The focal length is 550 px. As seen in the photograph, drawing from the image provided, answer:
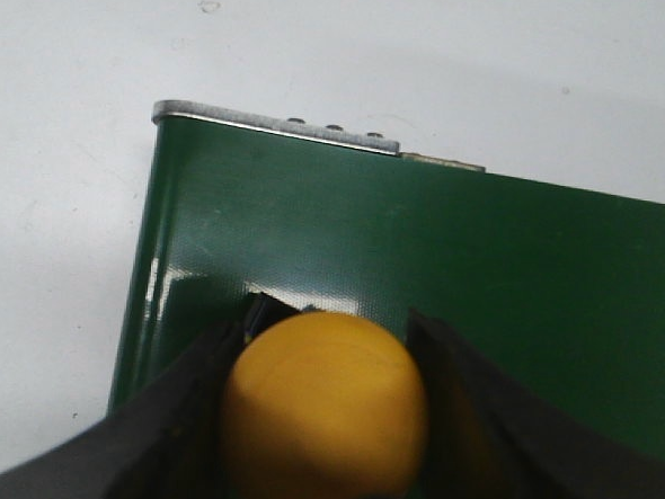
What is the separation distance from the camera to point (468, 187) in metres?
0.191

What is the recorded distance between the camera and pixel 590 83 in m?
0.290

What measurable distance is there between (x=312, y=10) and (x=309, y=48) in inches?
0.76

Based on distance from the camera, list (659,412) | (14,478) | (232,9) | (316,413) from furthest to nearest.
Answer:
(232,9), (659,412), (316,413), (14,478)

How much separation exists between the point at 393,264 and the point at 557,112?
0.516ft

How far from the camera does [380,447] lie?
10.0 centimetres

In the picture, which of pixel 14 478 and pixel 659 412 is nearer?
pixel 14 478

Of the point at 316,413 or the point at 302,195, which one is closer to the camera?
the point at 316,413

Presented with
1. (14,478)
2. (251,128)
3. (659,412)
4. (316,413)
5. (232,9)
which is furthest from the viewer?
(232,9)

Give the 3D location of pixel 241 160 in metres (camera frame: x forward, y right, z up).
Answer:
(0.176, -0.029, 0.029)

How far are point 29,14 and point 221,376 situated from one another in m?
0.209

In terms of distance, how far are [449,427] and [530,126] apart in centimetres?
21.8

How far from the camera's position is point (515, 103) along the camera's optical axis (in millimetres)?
279

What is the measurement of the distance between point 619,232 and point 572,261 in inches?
0.86

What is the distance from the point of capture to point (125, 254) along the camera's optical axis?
0.232 metres

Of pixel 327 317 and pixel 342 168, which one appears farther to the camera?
pixel 342 168

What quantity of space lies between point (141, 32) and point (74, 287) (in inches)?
4.53

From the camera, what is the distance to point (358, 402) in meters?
0.101

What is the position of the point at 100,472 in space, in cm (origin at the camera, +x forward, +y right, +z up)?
(6.5, -2.7, -2.6)

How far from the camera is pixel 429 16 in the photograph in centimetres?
27.4

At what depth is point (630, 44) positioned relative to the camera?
29.8 cm

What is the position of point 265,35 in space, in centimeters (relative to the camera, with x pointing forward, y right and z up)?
(25.4, -3.1, 10.0)

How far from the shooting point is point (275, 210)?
0.177 meters
